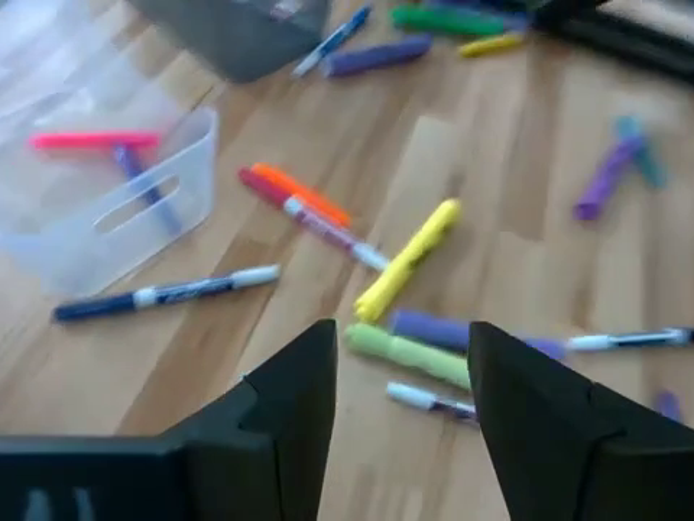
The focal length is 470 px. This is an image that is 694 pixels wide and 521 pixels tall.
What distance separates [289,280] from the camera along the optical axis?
1.072 ft

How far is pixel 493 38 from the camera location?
50.5cm

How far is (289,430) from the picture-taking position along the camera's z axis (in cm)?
6.2

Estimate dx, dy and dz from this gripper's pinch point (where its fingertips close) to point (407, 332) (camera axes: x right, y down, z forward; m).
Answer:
(0.024, 0.027, 0.195)

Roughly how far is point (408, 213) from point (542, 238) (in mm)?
113

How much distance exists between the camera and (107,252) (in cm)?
28.5

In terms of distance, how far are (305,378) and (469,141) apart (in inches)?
15.43

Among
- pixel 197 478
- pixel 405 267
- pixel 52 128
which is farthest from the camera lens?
pixel 52 128

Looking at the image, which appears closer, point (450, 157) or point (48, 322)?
point (48, 322)

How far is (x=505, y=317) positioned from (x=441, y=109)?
0.710 ft

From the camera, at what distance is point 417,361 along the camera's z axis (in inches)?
11.58

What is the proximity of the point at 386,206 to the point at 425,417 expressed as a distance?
16.5 centimetres

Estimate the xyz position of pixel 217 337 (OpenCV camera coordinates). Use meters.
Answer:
(-0.081, 0.049, 0.298)

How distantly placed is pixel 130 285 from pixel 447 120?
0.997 feet

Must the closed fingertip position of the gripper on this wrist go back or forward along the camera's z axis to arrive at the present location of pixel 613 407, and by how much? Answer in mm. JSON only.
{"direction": "back", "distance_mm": 43}

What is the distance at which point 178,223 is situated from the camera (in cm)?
32.2

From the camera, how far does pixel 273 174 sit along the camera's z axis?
1.189 feet

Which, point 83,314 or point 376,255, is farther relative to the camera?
point 376,255

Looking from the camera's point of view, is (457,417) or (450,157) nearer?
(457,417)

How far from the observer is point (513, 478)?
0.081 metres

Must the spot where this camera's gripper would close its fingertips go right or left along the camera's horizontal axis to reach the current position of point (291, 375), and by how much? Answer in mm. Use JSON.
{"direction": "left", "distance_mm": 24}

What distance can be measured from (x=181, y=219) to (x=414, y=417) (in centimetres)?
19.9

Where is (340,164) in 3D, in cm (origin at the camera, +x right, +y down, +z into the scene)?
(-0.5, -7.9, 38.9)

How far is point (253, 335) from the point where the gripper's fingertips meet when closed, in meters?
0.209

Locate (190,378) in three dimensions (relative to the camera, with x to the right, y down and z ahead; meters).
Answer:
(-0.093, 0.070, 0.283)

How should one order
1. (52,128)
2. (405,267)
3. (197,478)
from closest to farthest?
1. (197,478)
2. (405,267)
3. (52,128)

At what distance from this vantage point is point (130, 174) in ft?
1.136
